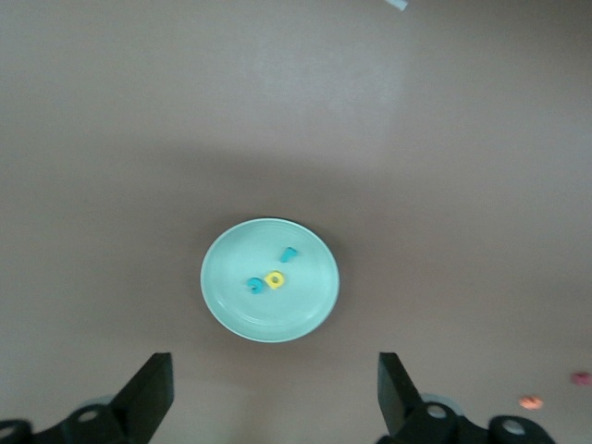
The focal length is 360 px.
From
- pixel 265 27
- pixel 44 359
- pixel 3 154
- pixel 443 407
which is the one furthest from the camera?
pixel 44 359

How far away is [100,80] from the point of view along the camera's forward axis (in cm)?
46.0

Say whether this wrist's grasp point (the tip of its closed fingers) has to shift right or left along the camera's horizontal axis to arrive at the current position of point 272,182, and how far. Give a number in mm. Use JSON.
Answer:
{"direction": "left", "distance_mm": 27}

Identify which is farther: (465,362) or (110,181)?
(465,362)

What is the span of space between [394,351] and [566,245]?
30.7cm

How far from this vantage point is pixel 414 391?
0.385 feet

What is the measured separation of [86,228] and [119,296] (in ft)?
0.379

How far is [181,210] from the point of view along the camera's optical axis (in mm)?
512

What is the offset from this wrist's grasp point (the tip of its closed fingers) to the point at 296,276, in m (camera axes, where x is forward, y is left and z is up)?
(0.374, -0.007, -0.013)

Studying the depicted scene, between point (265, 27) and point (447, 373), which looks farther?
point (447, 373)

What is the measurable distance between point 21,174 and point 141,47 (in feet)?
0.808

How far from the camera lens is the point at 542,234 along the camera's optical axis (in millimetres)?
529

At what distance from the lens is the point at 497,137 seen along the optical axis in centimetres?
48.7

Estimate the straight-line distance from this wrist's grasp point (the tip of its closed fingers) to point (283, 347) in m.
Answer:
0.438

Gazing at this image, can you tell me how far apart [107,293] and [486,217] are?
581 millimetres

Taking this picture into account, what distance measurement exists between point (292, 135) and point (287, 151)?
2.2 centimetres

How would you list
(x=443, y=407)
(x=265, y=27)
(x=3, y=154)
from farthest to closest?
1. (x=3, y=154)
2. (x=265, y=27)
3. (x=443, y=407)

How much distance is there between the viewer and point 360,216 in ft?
1.701

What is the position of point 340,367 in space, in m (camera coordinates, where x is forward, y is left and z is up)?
(0.594, -0.070, -0.235)

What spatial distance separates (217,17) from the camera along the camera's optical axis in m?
0.441

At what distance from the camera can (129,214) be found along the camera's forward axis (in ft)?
1.683

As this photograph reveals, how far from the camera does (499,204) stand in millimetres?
516

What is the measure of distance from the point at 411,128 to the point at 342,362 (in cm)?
38.1

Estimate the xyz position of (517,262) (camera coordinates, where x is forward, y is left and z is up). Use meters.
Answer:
(0.542, -0.333, -0.055)

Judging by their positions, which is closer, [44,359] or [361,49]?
[361,49]

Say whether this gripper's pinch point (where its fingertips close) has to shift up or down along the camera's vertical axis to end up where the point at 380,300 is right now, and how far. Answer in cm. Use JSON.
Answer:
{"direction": "down", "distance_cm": 5.3}

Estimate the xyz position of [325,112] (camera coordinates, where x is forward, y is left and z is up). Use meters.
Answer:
(0.476, -0.035, 0.151)
